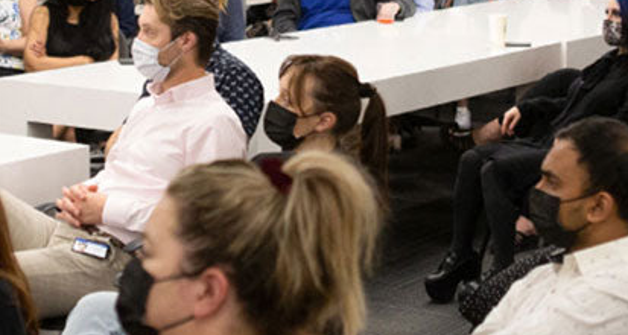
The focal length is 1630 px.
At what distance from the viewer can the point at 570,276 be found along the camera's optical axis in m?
3.23

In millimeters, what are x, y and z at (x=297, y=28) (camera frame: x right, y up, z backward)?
(-87, 723, -8471)

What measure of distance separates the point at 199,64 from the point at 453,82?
7.21ft

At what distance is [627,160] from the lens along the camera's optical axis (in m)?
3.35

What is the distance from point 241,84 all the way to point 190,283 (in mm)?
2837

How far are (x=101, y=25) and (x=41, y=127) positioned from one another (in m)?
1.38

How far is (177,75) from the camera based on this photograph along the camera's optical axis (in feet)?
15.0

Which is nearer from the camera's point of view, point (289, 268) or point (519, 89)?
point (289, 268)

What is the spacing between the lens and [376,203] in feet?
7.60

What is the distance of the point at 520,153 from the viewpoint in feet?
19.2

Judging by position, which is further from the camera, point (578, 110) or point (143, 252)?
point (578, 110)

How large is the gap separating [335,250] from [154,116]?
2.51m

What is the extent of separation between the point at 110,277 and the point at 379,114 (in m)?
1.09

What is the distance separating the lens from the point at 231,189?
7.02 ft

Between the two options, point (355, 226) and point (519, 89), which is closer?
point (355, 226)

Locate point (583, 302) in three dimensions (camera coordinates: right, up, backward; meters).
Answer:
(0.51, -0.25, -3.06)

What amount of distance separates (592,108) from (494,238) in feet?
1.89

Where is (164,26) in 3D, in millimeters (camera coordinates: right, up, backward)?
(-420, 397, -4595)

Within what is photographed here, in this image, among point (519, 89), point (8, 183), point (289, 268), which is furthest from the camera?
point (519, 89)

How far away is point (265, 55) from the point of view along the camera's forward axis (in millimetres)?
6970

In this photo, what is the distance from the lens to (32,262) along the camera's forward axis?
13.8 feet

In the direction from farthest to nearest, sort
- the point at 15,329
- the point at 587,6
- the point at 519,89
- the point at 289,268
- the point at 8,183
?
the point at 587,6
the point at 519,89
the point at 8,183
the point at 15,329
the point at 289,268

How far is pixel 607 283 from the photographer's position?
3087 mm
